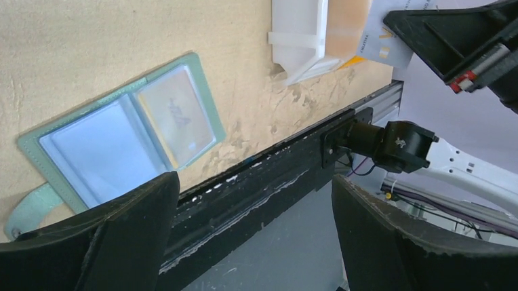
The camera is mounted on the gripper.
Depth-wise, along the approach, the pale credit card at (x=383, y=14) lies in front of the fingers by 19 centimeters.
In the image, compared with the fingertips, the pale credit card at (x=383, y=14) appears higher.
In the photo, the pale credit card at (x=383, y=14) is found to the right of the gripper.
